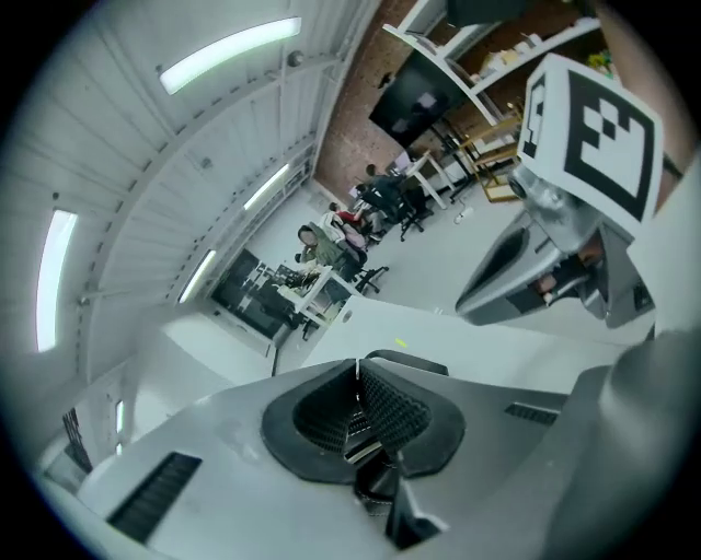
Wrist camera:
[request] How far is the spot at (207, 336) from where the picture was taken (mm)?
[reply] 2580 millimetres.
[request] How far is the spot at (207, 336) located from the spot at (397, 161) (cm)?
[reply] 482 centimetres.
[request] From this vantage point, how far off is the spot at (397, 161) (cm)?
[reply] 236 centimetres.
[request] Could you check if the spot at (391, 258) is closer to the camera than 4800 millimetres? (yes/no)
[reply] Yes.
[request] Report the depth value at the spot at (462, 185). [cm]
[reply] 201 centimetres.
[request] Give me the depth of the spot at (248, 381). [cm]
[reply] 249 centimetres.
